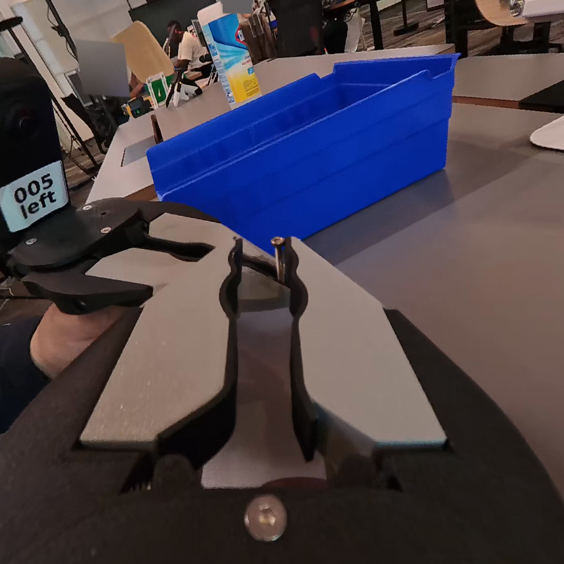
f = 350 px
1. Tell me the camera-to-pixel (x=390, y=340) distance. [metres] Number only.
0.087
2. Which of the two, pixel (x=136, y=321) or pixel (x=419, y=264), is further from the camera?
pixel (x=419, y=264)
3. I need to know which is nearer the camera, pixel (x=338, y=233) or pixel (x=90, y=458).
pixel (x=90, y=458)
